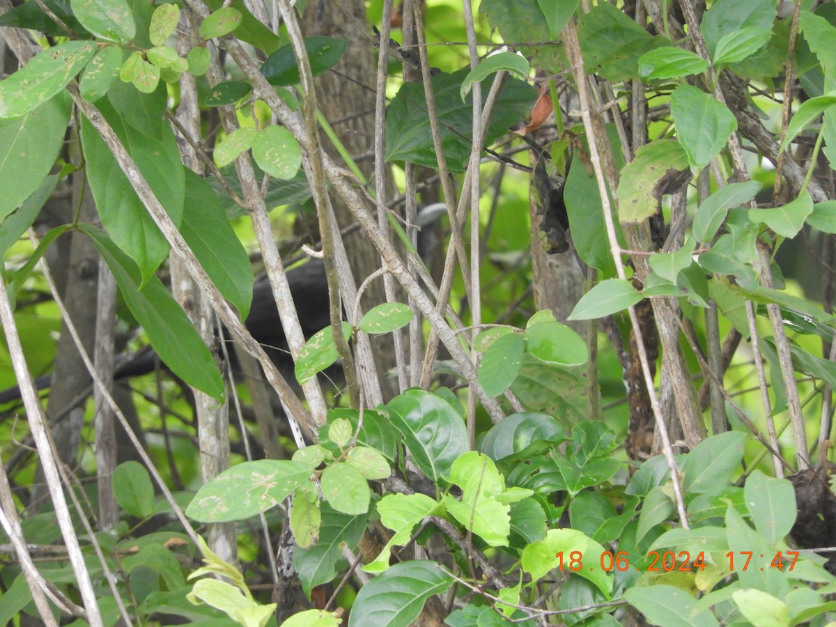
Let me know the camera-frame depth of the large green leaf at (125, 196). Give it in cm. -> 91.1
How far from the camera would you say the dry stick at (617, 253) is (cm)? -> 80.2
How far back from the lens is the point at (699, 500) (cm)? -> 81.3
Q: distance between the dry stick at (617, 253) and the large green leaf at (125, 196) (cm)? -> 39.7
